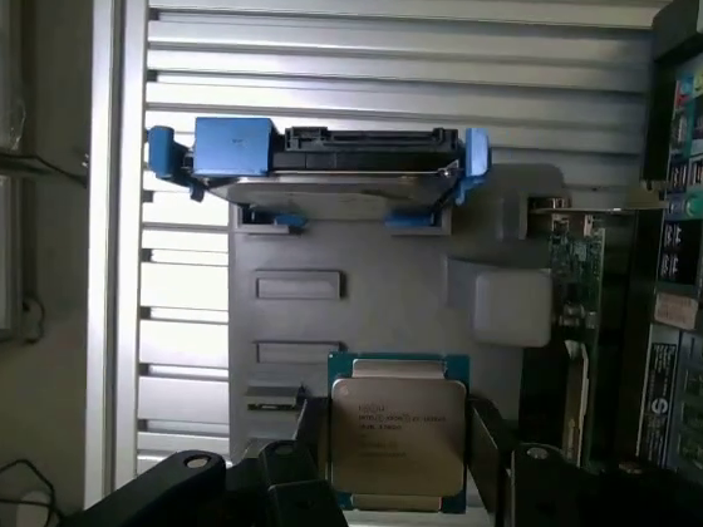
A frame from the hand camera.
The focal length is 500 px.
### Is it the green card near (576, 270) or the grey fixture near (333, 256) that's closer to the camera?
green card

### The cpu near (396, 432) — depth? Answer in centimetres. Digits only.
14.5

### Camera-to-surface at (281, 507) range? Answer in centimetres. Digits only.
8.4

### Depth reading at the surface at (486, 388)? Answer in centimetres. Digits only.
32.1

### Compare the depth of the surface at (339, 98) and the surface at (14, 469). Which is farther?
surface at (14, 469)

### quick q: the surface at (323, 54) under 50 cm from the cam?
yes

